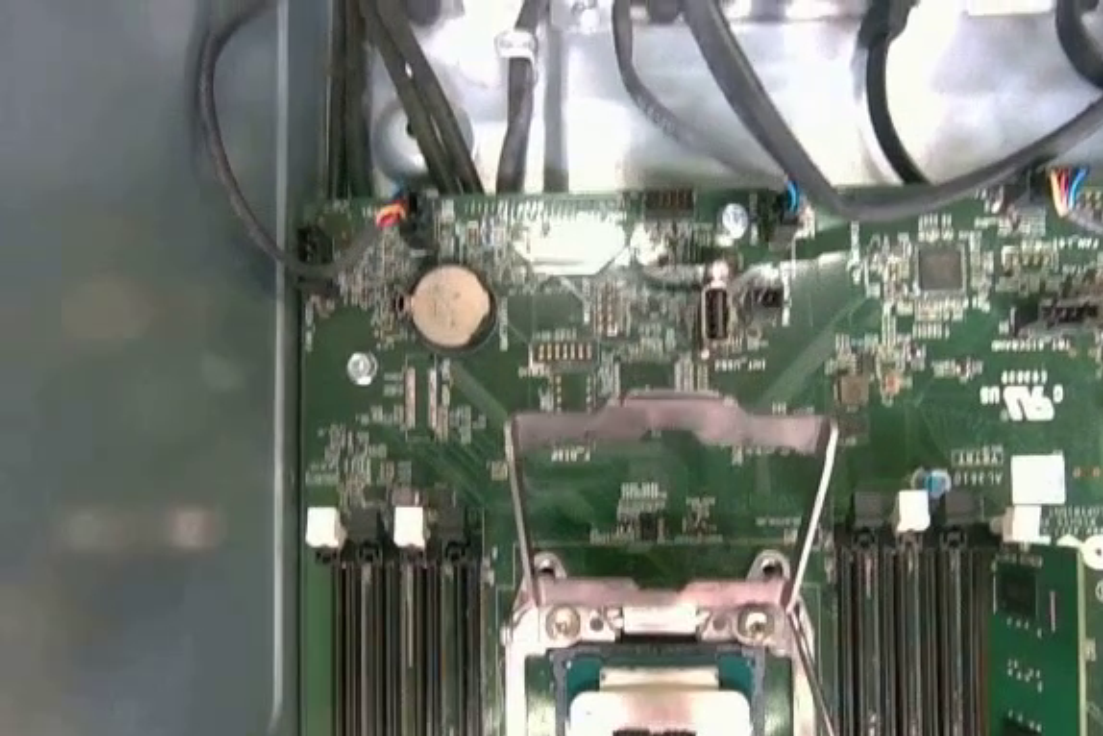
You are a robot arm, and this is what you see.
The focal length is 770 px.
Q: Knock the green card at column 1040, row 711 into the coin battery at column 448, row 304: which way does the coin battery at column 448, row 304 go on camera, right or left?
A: Left
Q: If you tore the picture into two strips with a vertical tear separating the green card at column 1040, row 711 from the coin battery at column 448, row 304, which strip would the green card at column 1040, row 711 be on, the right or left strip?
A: Right
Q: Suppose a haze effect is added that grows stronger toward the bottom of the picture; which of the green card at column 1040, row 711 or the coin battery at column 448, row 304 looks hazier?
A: The green card
